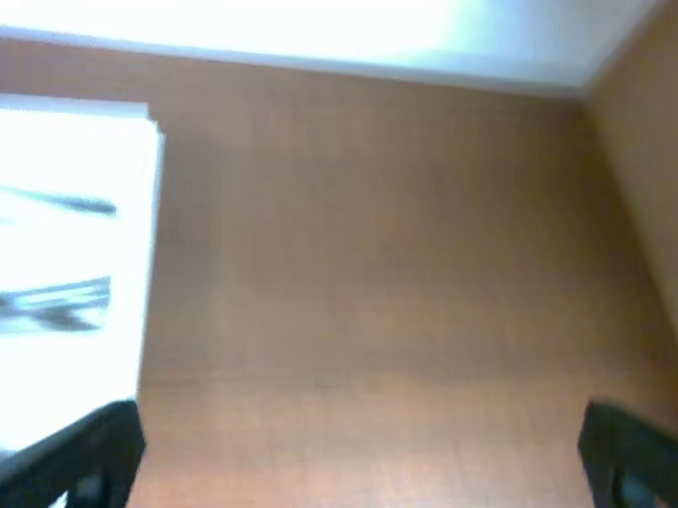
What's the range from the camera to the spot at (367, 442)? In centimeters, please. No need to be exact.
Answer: 42 cm
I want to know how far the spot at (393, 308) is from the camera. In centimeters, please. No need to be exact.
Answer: 48 cm
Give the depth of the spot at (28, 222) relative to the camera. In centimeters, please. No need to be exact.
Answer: 44 cm
